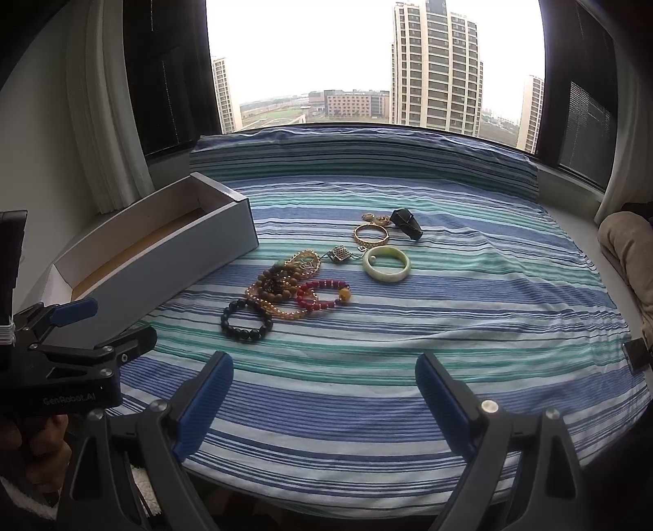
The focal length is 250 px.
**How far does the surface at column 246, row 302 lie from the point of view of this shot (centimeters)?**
Approximately 35.1 cm.

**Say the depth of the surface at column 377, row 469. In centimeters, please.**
18.9 cm, roughly.

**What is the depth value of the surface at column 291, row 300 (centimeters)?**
It's about 35.7 cm away.

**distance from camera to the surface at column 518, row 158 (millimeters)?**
It's 565 mm away.

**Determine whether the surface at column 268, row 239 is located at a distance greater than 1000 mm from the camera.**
no

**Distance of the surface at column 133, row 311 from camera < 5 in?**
no

